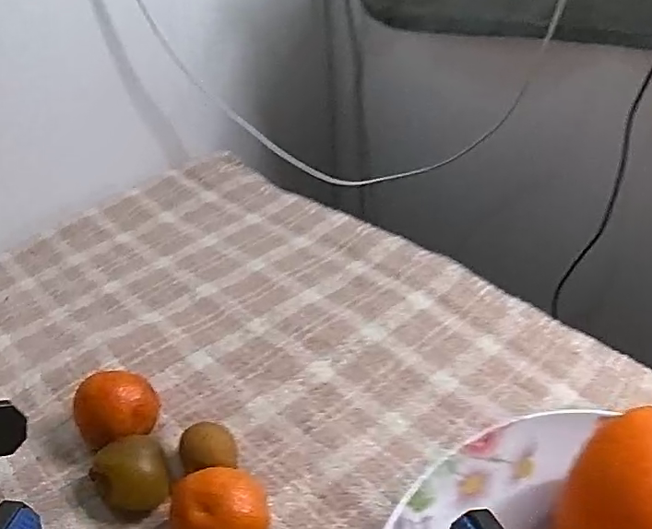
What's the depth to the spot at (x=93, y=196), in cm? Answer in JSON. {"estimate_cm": 43.5}
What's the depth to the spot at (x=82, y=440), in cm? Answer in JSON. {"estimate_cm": 23.9}
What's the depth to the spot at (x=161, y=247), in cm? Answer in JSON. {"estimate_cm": 38.3}
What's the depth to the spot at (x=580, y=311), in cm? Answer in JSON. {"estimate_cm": 45.2}
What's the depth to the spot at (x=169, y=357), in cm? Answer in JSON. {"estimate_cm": 29.0}
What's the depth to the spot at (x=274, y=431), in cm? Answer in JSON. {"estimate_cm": 24.9}
